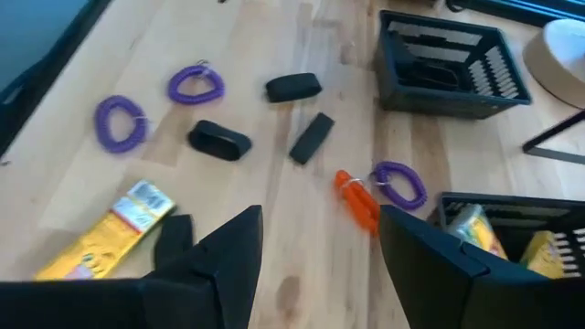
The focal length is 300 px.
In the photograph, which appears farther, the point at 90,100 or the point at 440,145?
the point at 440,145

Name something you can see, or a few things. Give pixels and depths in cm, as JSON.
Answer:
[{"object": "yellow box", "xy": [104, 232], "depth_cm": 21.3}, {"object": "orange coil", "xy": [356, 201], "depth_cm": 26.6}]

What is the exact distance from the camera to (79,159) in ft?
0.823

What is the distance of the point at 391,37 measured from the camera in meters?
0.337

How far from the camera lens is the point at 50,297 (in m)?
0.035

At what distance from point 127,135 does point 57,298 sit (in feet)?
0.875

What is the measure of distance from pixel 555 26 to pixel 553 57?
6.4cm

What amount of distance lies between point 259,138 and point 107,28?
0.210m

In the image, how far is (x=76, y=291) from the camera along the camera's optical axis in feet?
0.114

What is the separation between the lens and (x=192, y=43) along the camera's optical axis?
1.082ft

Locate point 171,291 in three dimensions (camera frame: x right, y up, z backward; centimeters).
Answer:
(-1.8, -1.8, -4.2)

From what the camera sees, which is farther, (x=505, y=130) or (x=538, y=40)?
(x=538, y=40)

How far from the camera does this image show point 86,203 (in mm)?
236

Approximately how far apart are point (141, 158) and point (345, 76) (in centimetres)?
23.5

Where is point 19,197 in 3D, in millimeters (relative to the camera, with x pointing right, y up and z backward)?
(-218, -26, -229)

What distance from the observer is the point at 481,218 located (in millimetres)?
232

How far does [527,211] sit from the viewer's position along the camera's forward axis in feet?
0.848
